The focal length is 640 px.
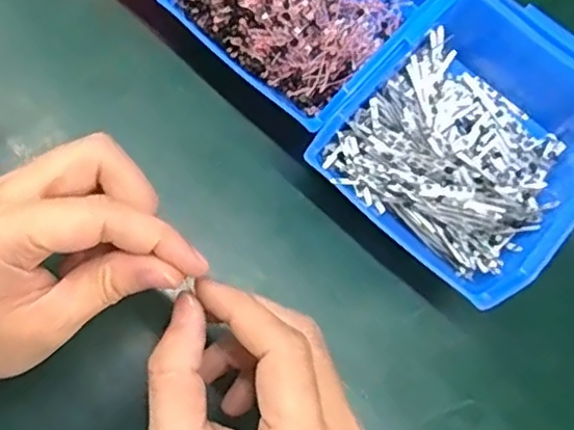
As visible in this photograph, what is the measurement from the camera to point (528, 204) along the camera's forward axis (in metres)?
0.37

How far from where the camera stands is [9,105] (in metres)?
0.36

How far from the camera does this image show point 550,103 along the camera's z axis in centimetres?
40.7

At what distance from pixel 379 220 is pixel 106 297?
0.534 feet

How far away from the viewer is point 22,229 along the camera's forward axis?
220mm

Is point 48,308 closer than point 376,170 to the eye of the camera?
Yes

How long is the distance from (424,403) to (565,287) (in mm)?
112

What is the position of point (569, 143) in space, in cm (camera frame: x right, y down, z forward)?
(16.6, -4.4, 41.0)

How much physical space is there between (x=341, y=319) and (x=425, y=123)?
4.92 inches

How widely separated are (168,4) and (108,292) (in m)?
0.18

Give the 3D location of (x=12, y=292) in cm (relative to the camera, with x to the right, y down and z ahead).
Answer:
(-10.5, 3.0, 23.3)

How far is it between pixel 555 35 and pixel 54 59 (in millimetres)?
283

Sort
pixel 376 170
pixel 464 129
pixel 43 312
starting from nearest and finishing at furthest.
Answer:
pixel 43 312 < pixel 376 170 < pixel 464 129

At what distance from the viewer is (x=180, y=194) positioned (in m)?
0.38

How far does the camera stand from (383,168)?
0.35 metres

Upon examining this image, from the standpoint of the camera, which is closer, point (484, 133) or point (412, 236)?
point (412, 236)

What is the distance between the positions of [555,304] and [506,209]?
7.3cm

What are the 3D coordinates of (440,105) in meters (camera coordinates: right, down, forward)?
(0.089, -0.066, 0.393)

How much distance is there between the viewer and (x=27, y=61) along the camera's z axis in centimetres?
36.9

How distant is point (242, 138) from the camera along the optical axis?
0.38 m

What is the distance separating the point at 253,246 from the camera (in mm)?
372

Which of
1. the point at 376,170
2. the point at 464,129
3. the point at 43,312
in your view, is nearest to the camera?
the point at 43,312
